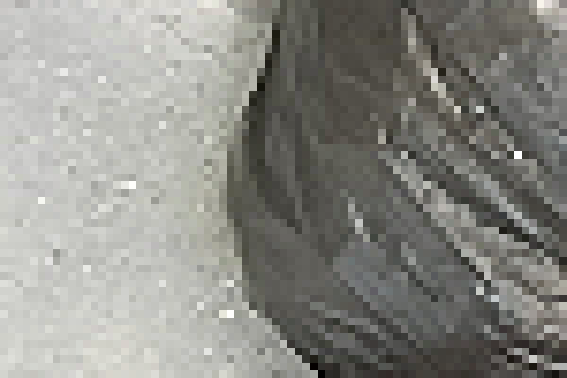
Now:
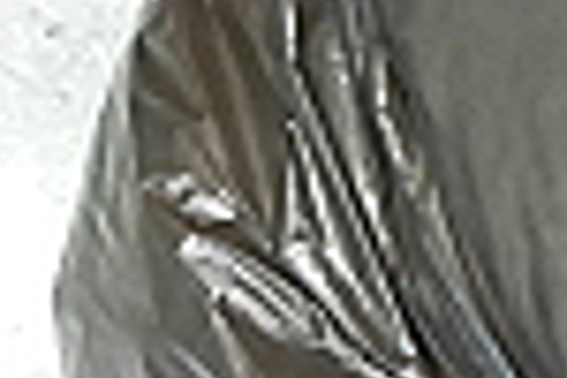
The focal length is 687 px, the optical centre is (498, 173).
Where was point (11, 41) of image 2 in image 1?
[23, 256]
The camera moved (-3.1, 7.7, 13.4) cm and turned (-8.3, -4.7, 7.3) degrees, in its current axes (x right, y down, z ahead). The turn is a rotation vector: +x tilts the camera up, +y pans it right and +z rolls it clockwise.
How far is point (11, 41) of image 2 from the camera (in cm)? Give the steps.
Same point in image 1: (23, 256)
Lens distortion: small
Corrected for the turn = (23, 256) rotated by (8.3, 4.7, -7.3) degrees = (114, 207)
Disparity in y = 207 - 41 = 166 px
Pixels from centre = 207 - 173 = 34 px
Depth = (focal length * move down - pixels from centre * move ahead) / disparity = (687 * 7.7 - 34 * 13.4) / 166 = (5289.9 - 455.6) / 166 = 4834.3 / 166 = 29.1 cm
